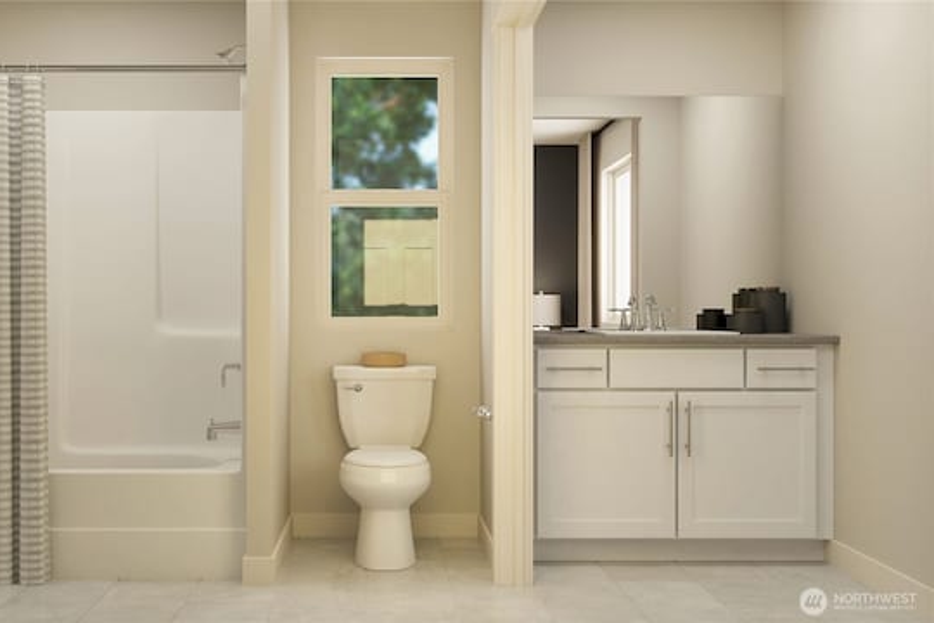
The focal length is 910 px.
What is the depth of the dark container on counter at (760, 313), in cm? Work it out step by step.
Opposite edges: (731, 309), (788, 310)
Actual size ≈ 24.0 cm
Size in the image = √((788 − 731)² + (310 − 309)²) = 57 px
Distance from the camera = focal length × actual size ÷ size in the image = 910 × 24.0 ÷ 57 = 383.2 cm
